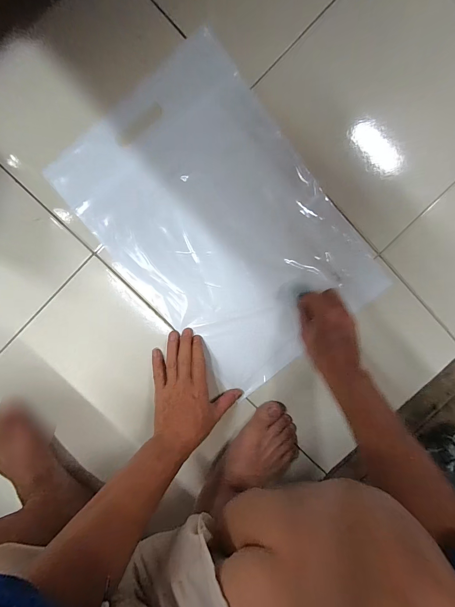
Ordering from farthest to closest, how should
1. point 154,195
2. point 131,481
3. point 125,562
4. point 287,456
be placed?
point 287,456, point 154,195, point 131,481, point 125,562

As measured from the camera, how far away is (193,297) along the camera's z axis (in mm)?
468

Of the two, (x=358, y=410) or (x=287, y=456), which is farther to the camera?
(x=287, y=456)

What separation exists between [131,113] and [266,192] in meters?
0.219

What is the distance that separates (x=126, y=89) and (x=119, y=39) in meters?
0.064

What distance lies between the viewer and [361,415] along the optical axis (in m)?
0.360

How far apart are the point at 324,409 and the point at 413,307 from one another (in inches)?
8.32

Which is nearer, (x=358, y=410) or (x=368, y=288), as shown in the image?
(x=358, y=410)

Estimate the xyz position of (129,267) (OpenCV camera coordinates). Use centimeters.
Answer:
(-14.7, -5.4, 45.9)

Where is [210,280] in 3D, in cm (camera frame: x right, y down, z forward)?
(-2.6, -3.4, 46.4)

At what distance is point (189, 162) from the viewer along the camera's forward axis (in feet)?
1.407

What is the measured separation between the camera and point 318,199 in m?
0.447

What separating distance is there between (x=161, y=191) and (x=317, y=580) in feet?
1.431

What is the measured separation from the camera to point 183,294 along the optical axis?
18.40 inches

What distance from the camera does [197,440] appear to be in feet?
1.387

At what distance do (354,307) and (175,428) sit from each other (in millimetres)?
314

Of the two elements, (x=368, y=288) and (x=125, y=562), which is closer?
(x=125, y=562)

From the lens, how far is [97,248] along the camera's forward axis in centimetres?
45.5

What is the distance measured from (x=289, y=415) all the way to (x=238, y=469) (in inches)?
4.50

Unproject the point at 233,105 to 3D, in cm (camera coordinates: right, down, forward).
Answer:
(0.9, -26.9, 41.9)

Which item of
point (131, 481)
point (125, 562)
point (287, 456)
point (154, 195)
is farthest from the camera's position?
point (287, 456)

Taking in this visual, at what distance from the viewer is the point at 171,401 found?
0.432 metres

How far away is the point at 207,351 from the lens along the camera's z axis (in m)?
0.478
